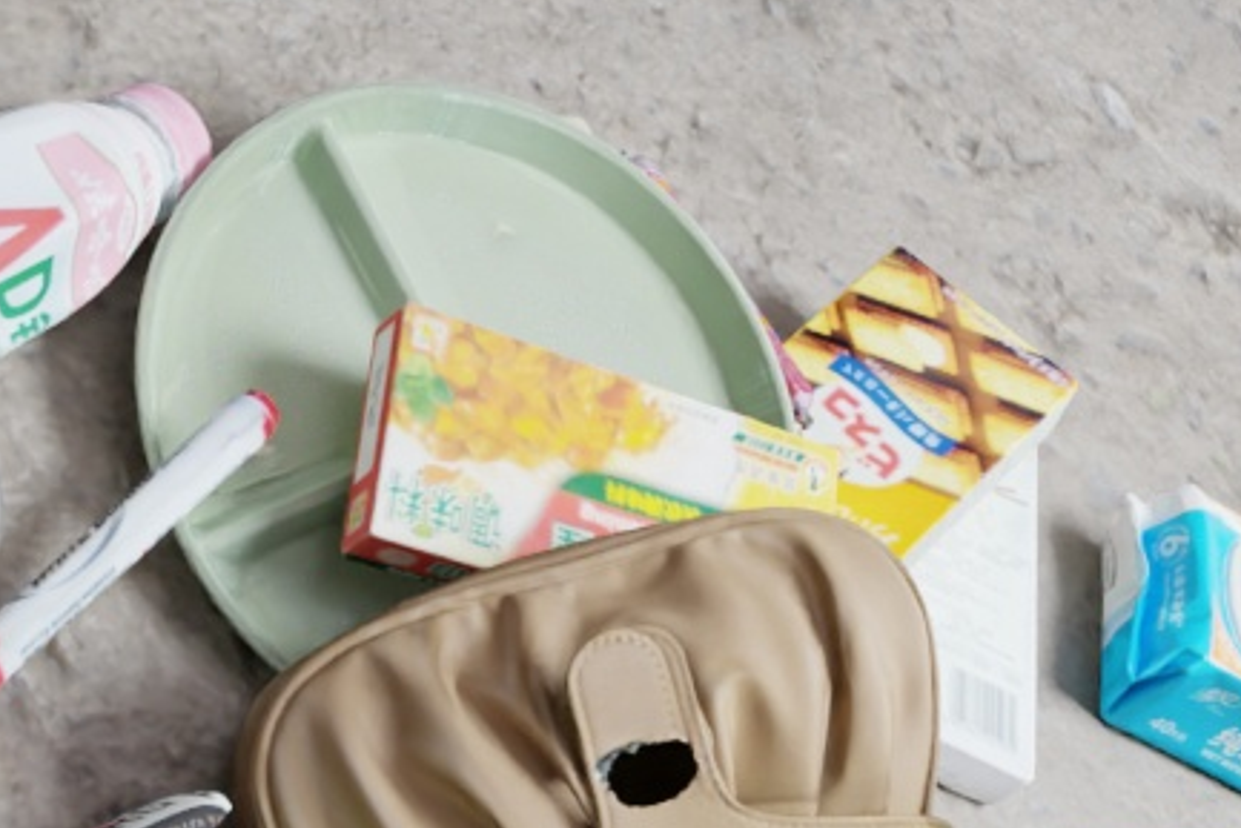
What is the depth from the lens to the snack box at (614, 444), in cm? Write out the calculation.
Opposite edges: (365, 391), (839, 509)
Real size parallel to the image plane ≈ 15.1 cm
Size in the image = sqrt((839 - 365)^2 + (509 - 391)^2) = 488 px
Focal length ≈ 2630 px
Depth = focal length * real size / size in the image = 2630 * 15.1 / 488 = 81.4 cm
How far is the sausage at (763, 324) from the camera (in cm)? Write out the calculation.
Opposite edges: (643, 157), (807, 424)
Real size parallel to the image plane ≈ 11.1 cm
Size in the image = sqrt((807 - 643)^2 + (424 - 157)^2) = 313 px
Depth = focal length * real size / size in the image = 2630 * 11.1 / 313 = 93.3 cm
